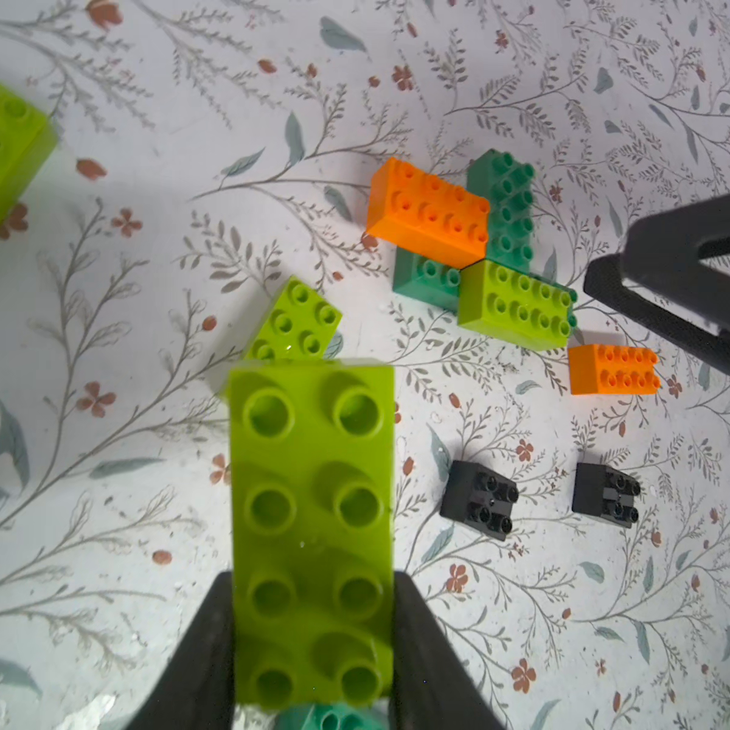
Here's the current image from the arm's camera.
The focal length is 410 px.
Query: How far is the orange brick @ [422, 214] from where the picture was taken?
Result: 8.0 in
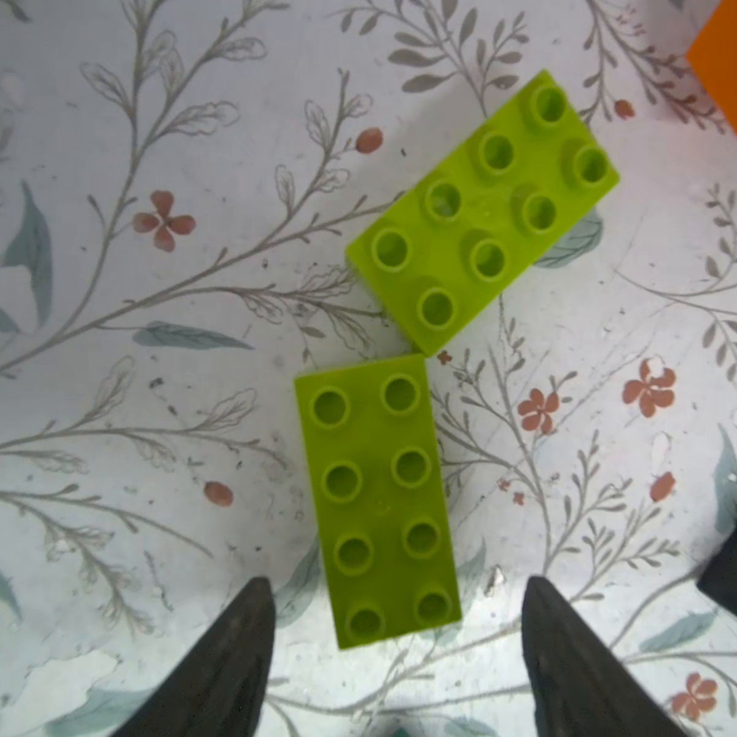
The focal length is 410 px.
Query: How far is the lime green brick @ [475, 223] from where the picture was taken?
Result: 3.7 in
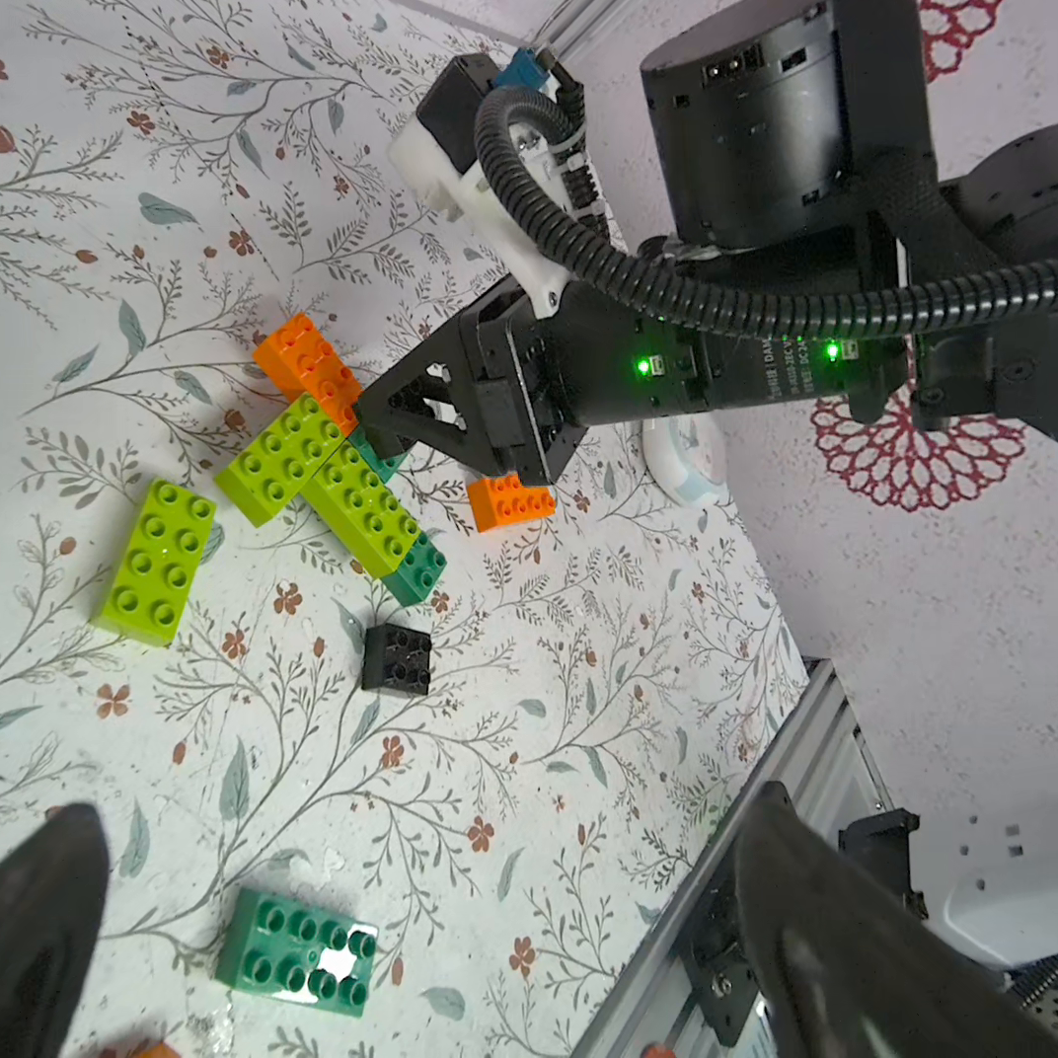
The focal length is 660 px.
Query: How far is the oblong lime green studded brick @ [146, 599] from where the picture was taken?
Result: 11.1 in
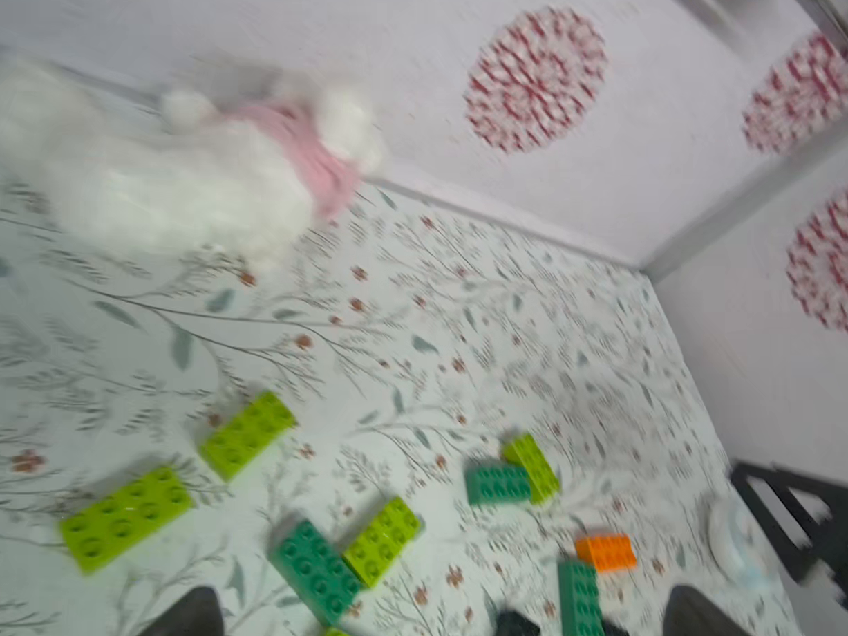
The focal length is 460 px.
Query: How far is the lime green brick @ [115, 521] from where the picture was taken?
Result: 11.0 in
